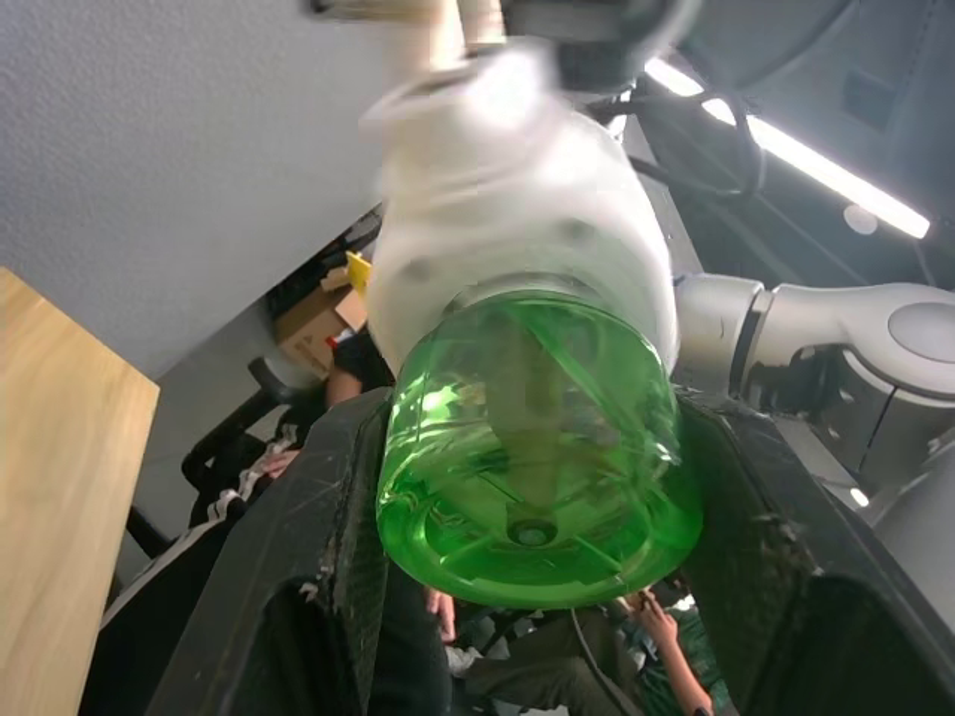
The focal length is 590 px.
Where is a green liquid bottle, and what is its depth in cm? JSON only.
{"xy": [534, 491], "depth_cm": 7.3}
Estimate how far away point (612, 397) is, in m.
0.077
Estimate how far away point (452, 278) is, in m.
0.102
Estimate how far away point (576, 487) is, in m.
0.072
